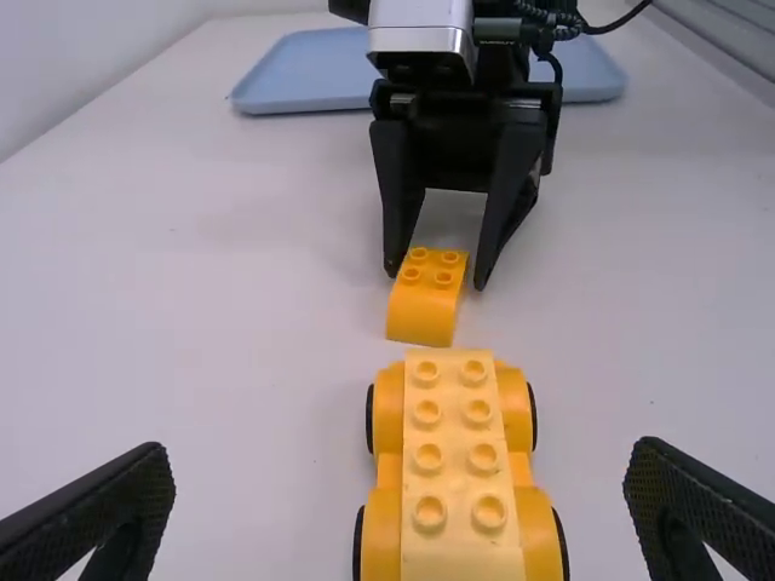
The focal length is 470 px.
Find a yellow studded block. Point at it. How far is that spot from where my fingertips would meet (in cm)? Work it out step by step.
Where the fingertips would meet: pixel (400, 466), depth ≈ 9.5 cm
Yellow studded block: pixel (424, 303), depth ≈ 22.1 cm
Ahead = object depth − fingertip depth = 22.1 − 9.5 = 12.6 cm
Right of the fingertips ≈ 1.2 cm
Down from the fingertips ≈ -3.1 cm
Total distance = √(ahead² + right² + down²) = √(12.6² + 1.2² + (-3.1)²) = 13.0 cm
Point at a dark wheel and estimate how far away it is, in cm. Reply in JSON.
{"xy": [359, 519], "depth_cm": 14.6}
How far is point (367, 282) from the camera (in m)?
0.263
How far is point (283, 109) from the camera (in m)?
0.444
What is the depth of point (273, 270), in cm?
27.7
